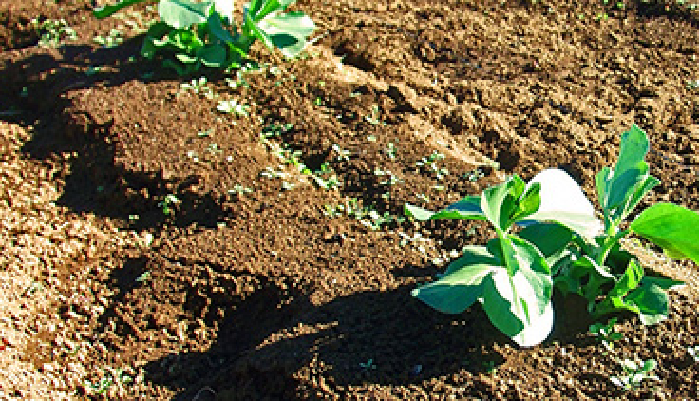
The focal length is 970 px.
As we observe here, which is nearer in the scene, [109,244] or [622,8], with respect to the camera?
[109,244]

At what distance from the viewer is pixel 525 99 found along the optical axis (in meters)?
3.44

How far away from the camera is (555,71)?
362cm

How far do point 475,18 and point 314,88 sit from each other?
1.01m

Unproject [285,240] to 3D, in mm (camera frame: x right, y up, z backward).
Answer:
(-166, -106, -2716)

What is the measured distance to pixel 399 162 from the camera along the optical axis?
9.87 feet

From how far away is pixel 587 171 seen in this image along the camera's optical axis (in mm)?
2950

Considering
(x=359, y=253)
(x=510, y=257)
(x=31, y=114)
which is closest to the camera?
(x=510, y=257)

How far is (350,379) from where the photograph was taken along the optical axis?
2175 millimetres

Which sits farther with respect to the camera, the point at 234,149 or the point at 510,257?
the point at 234,149

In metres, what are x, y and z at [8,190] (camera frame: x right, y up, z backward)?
(-1.08, 0.04, -3.34)

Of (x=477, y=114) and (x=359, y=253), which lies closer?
(x=359, y=253)

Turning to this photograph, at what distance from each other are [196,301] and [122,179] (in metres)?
0.71

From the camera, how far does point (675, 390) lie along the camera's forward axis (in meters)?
2.06

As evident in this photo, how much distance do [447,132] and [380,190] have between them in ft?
1.62

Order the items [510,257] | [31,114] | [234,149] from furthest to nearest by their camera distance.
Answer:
[31,114]
[234,149]
[510,257]

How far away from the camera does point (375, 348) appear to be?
2246mm

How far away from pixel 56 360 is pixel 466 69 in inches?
72.8

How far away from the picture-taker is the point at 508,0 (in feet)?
14.1

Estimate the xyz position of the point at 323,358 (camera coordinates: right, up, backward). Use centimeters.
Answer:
(-5, -35, -225)

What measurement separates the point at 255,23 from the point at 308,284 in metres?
1.31

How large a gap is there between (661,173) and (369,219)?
0.93m

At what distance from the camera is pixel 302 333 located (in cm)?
235
